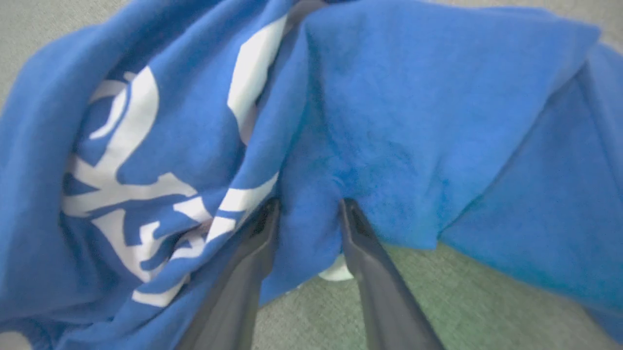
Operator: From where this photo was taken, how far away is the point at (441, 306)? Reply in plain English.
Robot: The z-distance from the camera to the point at (441, 306) is 3.8 in.
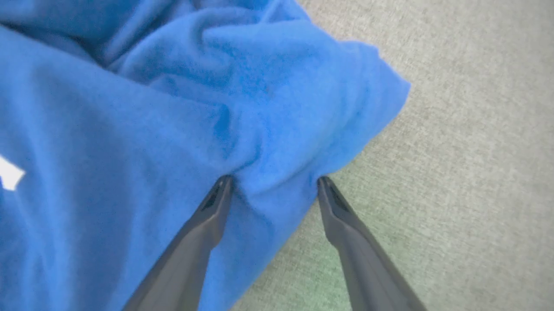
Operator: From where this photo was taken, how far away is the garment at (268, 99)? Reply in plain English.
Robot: The z-distance from the camera to the garment at (268, 99) is 3.7 in.
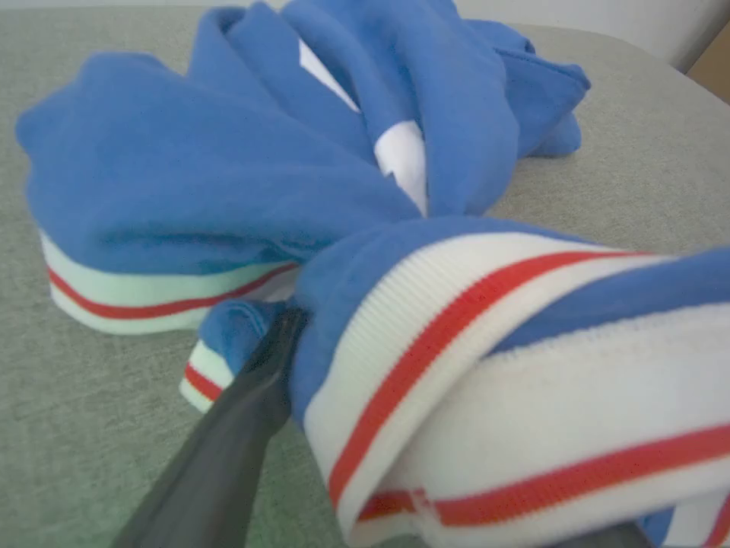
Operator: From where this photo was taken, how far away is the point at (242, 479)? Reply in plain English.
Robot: The z-distance from the camera to the point at (242, 479) is 2.6 in.
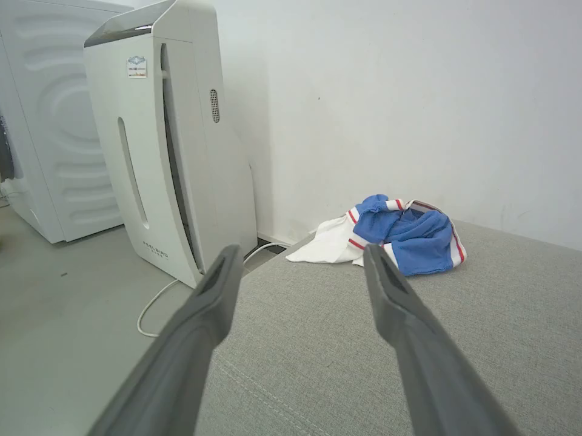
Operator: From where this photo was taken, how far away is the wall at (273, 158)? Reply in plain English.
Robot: The z-distance from the camera to the wall at (273, 158) is 41.7 in.
